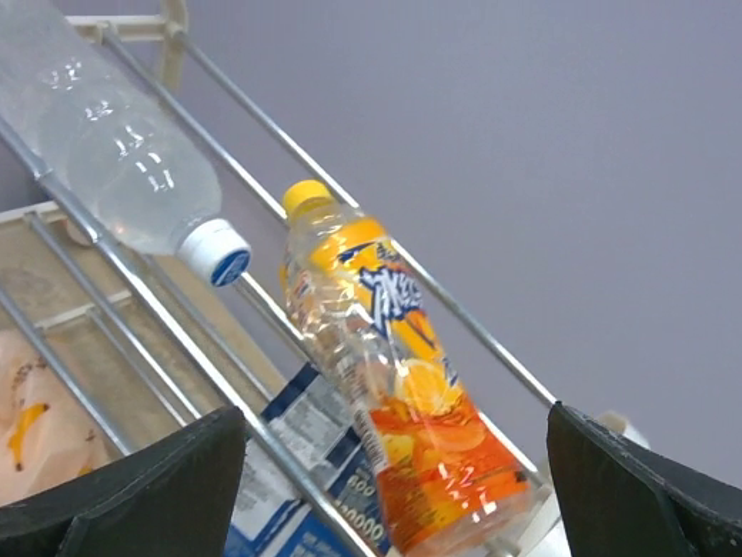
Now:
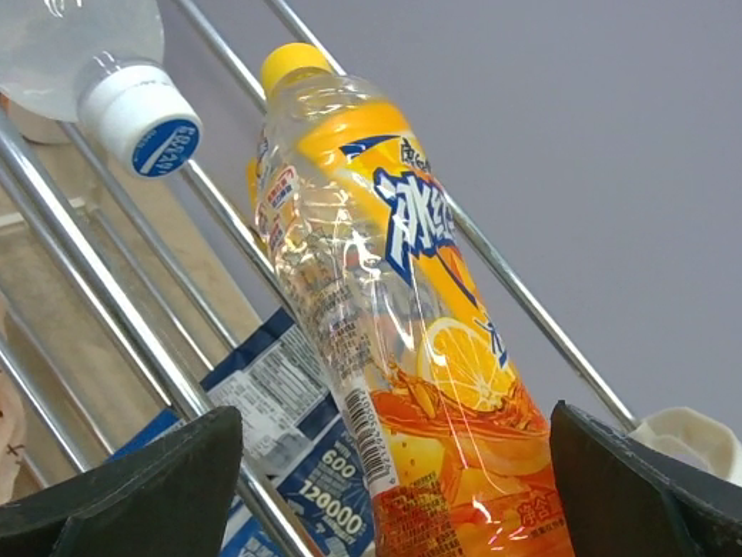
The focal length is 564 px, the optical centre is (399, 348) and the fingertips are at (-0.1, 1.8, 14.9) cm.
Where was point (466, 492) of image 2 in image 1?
[428, 463]
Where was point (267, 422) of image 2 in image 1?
[301, 456]
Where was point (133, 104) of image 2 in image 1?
[211, 246]
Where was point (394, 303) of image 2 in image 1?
[381, 351]
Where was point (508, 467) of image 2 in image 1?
[453, 446]
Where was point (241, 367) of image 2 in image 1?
[278, 415]
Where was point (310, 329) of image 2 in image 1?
[329, 374]
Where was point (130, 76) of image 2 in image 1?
[207, 228]
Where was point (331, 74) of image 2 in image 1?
[331, 205]
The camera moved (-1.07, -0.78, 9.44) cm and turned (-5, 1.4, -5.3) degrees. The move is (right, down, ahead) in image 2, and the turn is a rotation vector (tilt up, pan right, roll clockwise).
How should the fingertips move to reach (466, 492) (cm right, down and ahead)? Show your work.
In image 1: (428, 463)
Lens distortion: small
With the camera's turn undone = (428, 463) rotated by (5, -1.4, 5.3) degrees = (406, 414)
Disparity in y = 414 - 492 = -78 px
Pixels from centre = 414 - 348 = 66 px
Depth = (focal length × move down - pixels from centre × move ahead) / disparity = (564 × (-0.78) - 66 × 9.44) / (-78) = (-439.92 - 623.04) / (-78) = -1062.96 / (-78) = 13.6 cm
Right of the camera = (x - centre x) × depth / focal length = (466 - 399) × 13.6 / 564 = 1.6 cm
Down from the camera = (y - centre y) × depth / focal length = (492 - 348) × 13.6 / 564 = 3.5 cm
Offset = (right, down, depth) - fingertips = (1.6, 3.5, 13.6) - (-0.1, 1.8, 14.9) = (1.7, 1.7, -1.3) cm
If I closed now, would that point be between the fingertips? yes
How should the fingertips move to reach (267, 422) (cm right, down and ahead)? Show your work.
In image 1: (301, 456)
Lens distortion: small
With the camera's turn undone = (301, 456) rotated by (5, -1.4, 5.3) degrees = (281, 396)
Disparity in y = 396 - 422 = -26 px
Pixels from centre = 396 - 348 = 48 px
Depth = (focal length × move down - pixels from centre × move ahead) / disparity = (564 × (-0.78) - 48 × 9.44) / (-26) = (-439.92 - 453.12) / (-26) = -893.04 / (-26) = 34.3 cm
Right of the camera = (x - centre x) × depth / focal length = (267 - 399) × 34.3 / 564 = -8.0 cm
Down from the camera = (y - centre y) × depth / focal length = (422 - 348) × 34.3 / 564 = 4.5 cm
Offset = (right, down, depth) - fingertips = (-8.0, 4.5, 34.3) - (-0.1, 1.8, 14.9) = (-7.9, 2.7, 19.4) cm
If I closed now, would that point be between the fingertips? no
